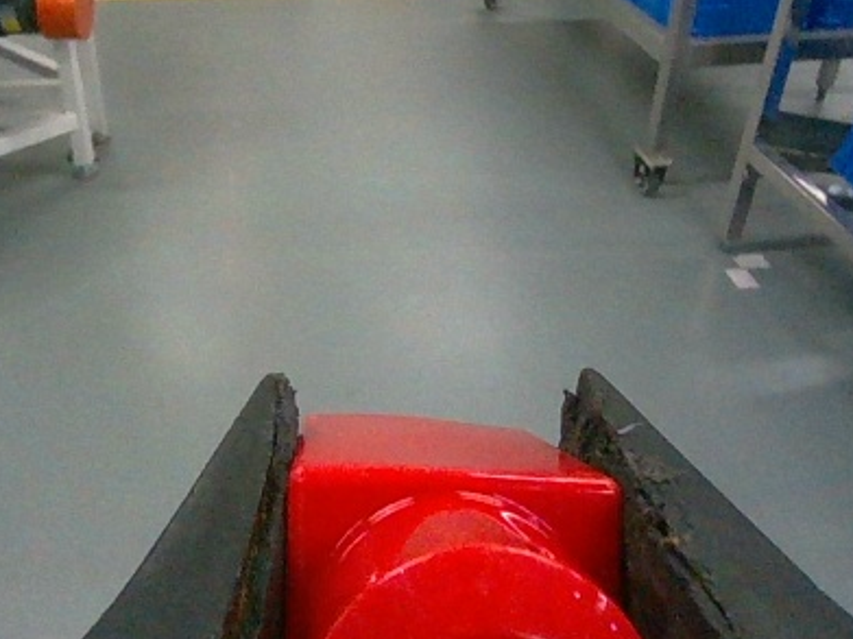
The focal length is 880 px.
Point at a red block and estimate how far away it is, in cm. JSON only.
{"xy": [457, 539], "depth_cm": 6.9}
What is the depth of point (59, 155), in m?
2.375
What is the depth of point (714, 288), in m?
1.863
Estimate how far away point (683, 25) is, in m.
1.970
